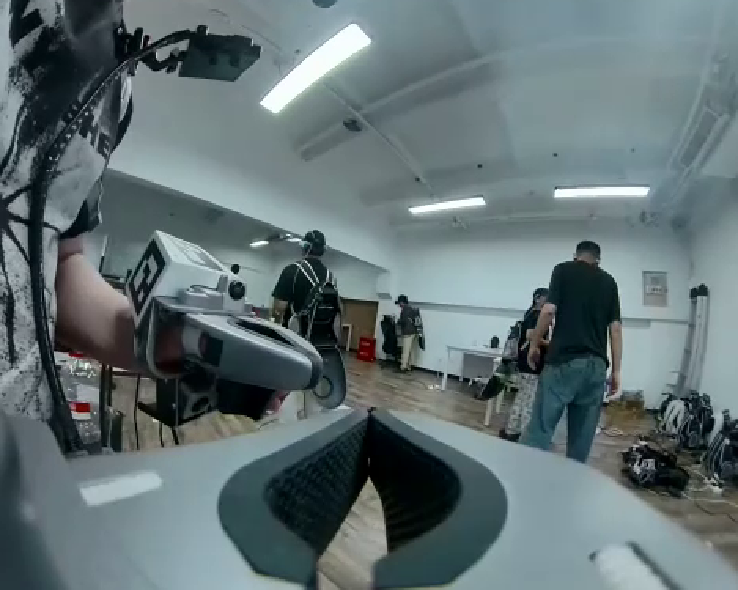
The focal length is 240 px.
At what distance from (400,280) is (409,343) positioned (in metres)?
1.45

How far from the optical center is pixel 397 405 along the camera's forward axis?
3.18 m

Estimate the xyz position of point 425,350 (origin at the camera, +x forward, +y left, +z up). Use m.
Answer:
(4.730, -1.159, -1.129)

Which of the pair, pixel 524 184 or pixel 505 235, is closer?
pixel 524 184

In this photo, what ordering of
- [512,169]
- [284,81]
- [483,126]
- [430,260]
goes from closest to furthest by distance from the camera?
1. [284,81]
2. [483,126]
3. [512,169]
4. [430,260]

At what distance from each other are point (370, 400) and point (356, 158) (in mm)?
3514

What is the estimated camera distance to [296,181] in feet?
11.12

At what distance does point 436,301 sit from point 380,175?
2632mm

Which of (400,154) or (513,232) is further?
(513,232)

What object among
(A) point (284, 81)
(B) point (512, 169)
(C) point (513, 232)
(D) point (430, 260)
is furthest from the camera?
(D) point (430, 260)

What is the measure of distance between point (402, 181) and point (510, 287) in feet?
8.55

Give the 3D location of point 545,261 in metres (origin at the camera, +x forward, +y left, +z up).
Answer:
(3.499, -3.011, 0.571)

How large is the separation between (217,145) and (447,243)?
4260 millimetres

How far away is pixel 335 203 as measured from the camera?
3998 mm

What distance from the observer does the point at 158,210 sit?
3.80 meters

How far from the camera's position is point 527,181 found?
2.77 m

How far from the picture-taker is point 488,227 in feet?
13.74

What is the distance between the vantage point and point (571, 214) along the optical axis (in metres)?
3.00

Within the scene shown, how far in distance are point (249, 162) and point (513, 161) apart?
346.9 cm

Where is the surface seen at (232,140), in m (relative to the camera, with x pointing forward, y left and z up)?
(2.552, 1.789, 2.010)

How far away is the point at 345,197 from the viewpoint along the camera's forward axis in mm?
4149

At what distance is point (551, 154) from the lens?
7.250ft
